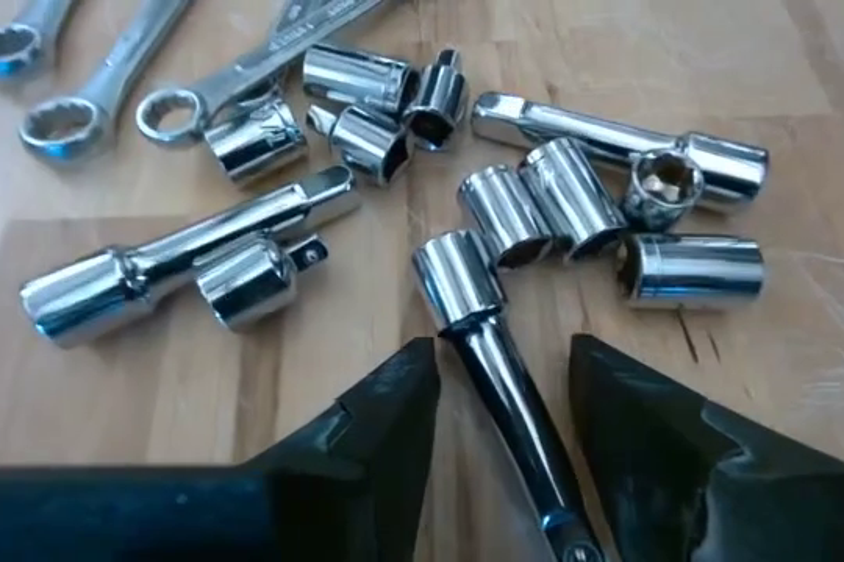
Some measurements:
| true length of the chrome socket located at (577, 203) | 1.1 inches |
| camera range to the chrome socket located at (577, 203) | 4.2 inches |
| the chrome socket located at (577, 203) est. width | 0.5 inches |
